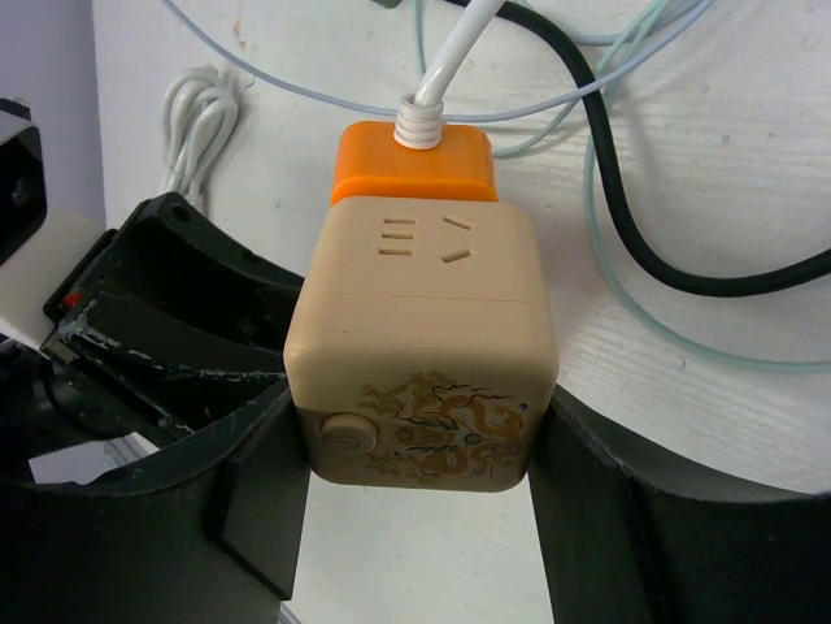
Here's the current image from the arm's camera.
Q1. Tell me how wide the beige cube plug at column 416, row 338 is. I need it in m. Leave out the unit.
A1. 0.054

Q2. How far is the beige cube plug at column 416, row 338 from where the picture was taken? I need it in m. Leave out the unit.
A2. 0.101

